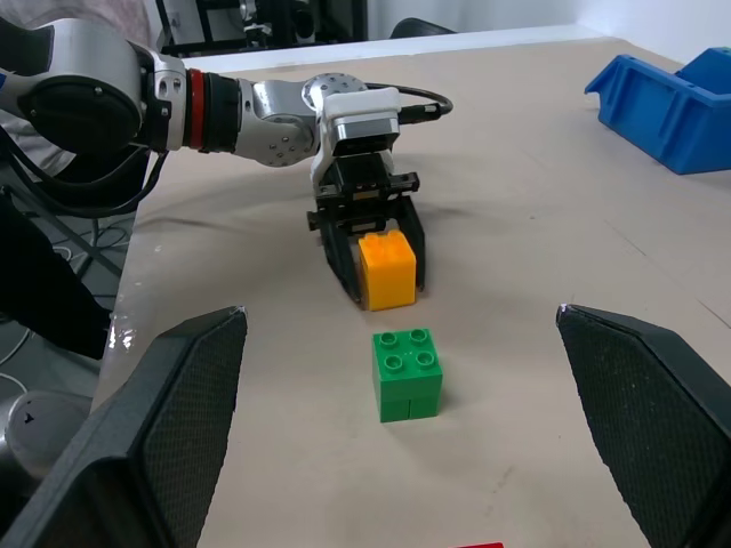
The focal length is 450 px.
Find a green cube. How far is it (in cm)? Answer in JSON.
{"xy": [407, 371], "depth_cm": 22.2}
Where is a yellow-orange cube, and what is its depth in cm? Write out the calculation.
Pixel: (386, 256)
Opposite edges: (384, 236), (393, 306)
Span in the image = √((393 - 384)² + (306 - 236)²) = 71 px
Physical span ≈ 4.9 cm
Distance from the camera = focal length · physical span / span in the image = 450 · 4.9 / 71 = 31.1 cm
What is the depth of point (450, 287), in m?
0.330
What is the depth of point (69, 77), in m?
0.259
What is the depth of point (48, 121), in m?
0.271
